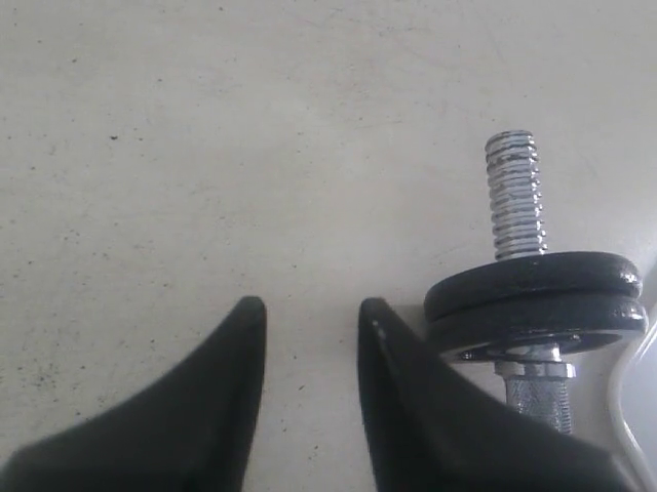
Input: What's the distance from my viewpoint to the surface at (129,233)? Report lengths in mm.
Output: 210 mm
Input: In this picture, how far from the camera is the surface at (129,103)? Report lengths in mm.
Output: 225 mm
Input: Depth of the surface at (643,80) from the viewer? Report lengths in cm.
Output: 43.5 cm
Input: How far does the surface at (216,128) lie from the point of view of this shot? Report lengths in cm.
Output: 24.1 cm
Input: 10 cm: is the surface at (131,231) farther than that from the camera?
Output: Yes
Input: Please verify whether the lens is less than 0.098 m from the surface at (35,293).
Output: No
